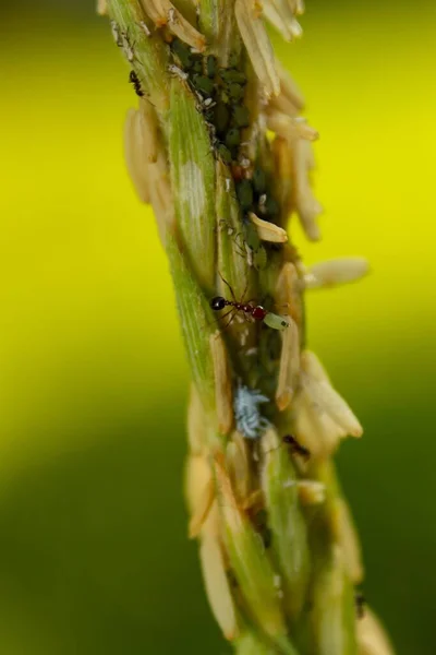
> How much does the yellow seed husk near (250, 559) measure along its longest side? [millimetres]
11 millimetres or so.
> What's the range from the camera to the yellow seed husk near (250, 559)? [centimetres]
Depth: 8.1 centimetres.
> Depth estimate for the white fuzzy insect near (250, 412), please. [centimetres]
It's roughly 8.0 centimetres from the lens.
